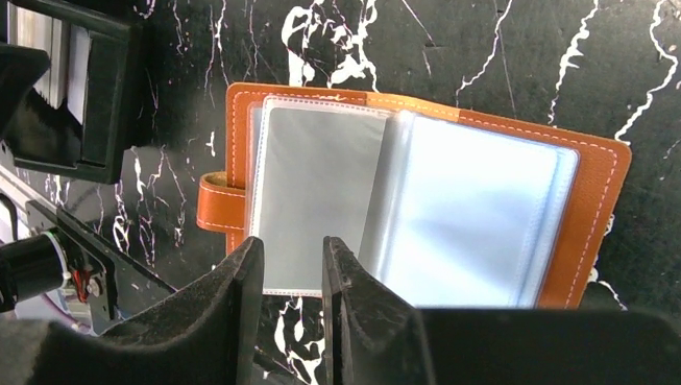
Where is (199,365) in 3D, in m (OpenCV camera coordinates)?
(-0.021, 0.026, 0.066)

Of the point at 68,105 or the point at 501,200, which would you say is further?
the point at 68,105

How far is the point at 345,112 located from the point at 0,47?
0.658 ft

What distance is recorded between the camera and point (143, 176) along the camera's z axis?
343 mm

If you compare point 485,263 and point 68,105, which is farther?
point 68,105

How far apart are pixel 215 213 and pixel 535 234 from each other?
0.128m

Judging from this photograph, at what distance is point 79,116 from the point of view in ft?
1.097

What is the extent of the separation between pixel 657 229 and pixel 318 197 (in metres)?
0.121

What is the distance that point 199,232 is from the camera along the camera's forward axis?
312 mm

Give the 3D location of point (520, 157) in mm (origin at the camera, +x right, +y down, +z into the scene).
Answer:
(62, -12, 160)

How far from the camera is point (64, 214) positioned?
0.468m

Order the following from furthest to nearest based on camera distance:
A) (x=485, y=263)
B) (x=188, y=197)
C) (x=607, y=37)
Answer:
1. (x=188, y=197)
2. (x=485, y=263)
3. (x=607, y=37)

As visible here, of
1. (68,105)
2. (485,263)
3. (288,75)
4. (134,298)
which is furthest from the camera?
(134,298)

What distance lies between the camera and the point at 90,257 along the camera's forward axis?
440 millimetres

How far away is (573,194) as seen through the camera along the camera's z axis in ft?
0.512

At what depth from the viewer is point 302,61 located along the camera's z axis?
0.222m

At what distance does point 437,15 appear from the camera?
0.583 ft

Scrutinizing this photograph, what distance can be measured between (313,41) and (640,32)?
13.0 cm

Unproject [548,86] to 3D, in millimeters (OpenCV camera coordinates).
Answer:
(72, -37, 161)

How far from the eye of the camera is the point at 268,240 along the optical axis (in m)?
0.197

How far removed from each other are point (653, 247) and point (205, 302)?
14.5cm

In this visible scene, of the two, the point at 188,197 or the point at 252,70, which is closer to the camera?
the point at 252,70

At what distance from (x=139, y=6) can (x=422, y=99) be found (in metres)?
0.218
